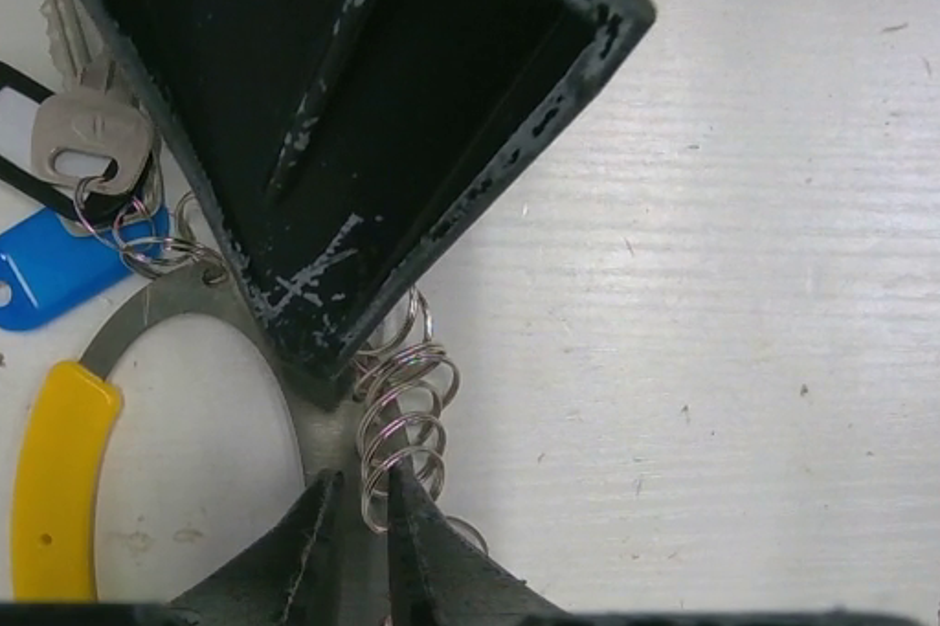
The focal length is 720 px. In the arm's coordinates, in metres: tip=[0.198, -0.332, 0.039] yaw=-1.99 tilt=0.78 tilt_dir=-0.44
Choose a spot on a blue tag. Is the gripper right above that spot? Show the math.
Blue tag: pixel (35, 270)
Going straight down, the gripper lands at: (370, 469)
Offset right in the image ~ -0.076 m
Offset up in the image ~ 0.045 m
Image right, in the arm's axes = (cos(yaw), sin(yaw)) = (cos(-1.99), sin(-1.99)) = (-0.407, -0.913)
Image up, in the arm's axes = (-sin(yaw), cos(yaw)) = (0.913, -0.407)
Move = offset right * image right + offset up * image up = -0.076 * (-0.407, -0.913) + 0.045 * (0.913, -0.407) = (0.072, 0.051) m
Goal = tip + move = (0.198, -0.332) + (0.072, 0.051) = (0.270, -0.281) m
Length of the move = sqrt(0.072**2 + 0.051**2) = 0.088 m
Lined up (within 0.02 m)? 0.088 >= 0.02, so no
